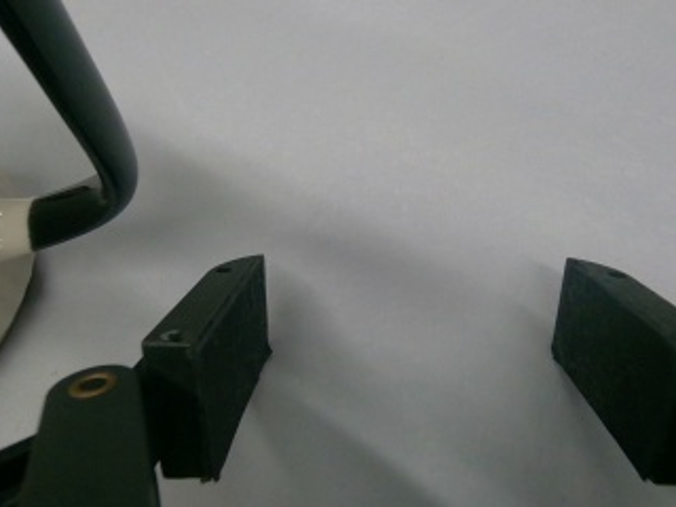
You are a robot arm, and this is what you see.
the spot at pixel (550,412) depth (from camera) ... 9 centimetres.
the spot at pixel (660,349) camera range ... 6 centimetres.
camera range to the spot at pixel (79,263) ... 12 centimetres.
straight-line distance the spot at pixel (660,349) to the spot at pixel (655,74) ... 13 centimetres.
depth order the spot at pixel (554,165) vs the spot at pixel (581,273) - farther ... The spot at pixel (554,165).
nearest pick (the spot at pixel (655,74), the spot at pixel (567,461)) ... The spot at pixel (567,461).
